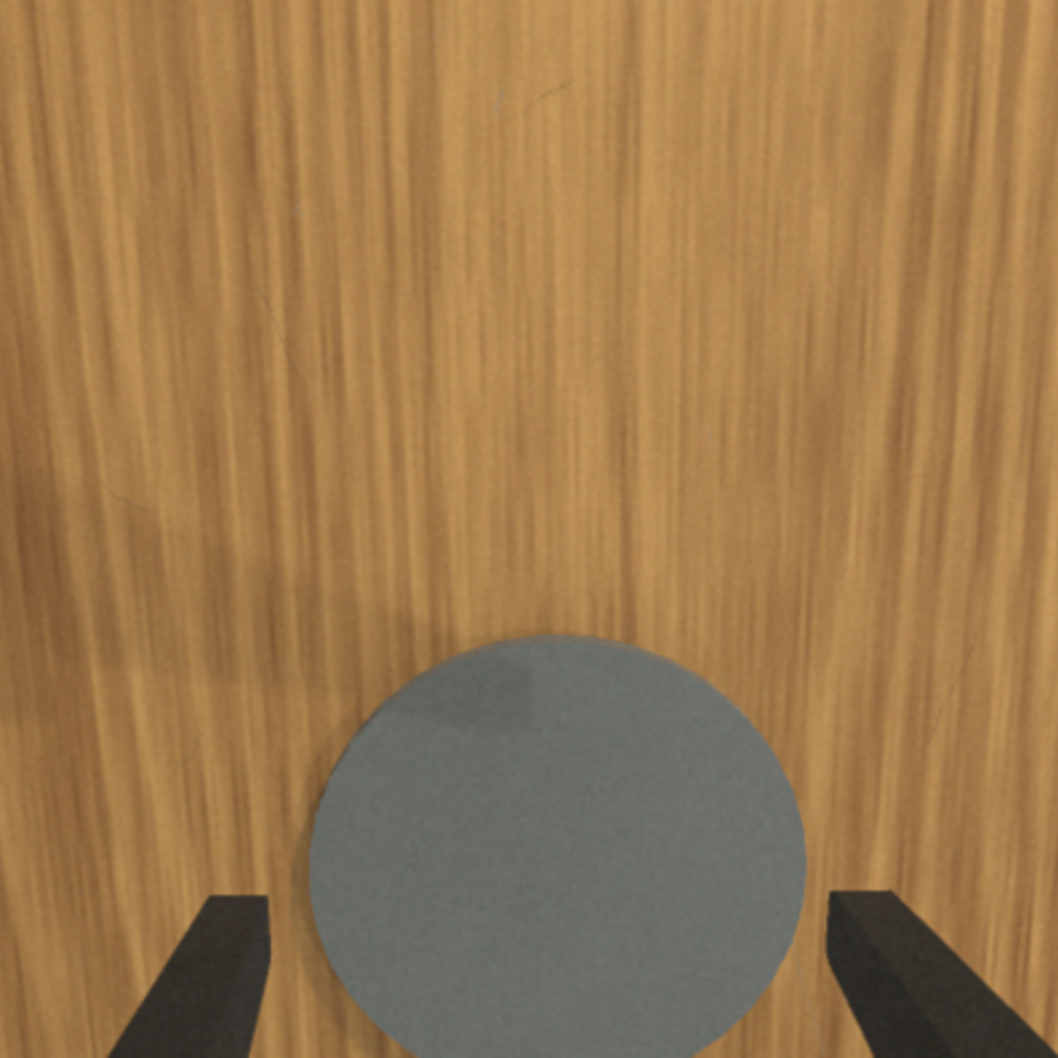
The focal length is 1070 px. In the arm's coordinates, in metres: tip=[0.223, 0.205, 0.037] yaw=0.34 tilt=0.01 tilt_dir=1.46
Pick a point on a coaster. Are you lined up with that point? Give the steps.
Coaster: at (556, 856)
Where the gripper would land: (521, 763)
Offset right in the picture ≈ 0.006 m
Offset up in the picture ≈ -0.017 m
Picture right, in the arm's axes = (cos(yaw), sin(yaw)) = (cos(0.34), sin(0.34)) = (0.943, 0.333)
Picture up, in the arm's axes = (-sin(yaw), cos(yaw)) = (-0.333, 0.943)
Move = offset right × picture right + offset up × picture up = 0.006 × (0.943, 0.333) + (-0.017) × (-0.333, 0.943) = (0.011, -0.014) m
New position = tip + move = (0.223, 0.205) + (0.011, -0.014) = (0.234, 0.191) m
Length of the move = √(0.011² + (-0.014)²) = 0.018 m
Lined up (within 0.02 m)? 0.018 < 0.02, so yes
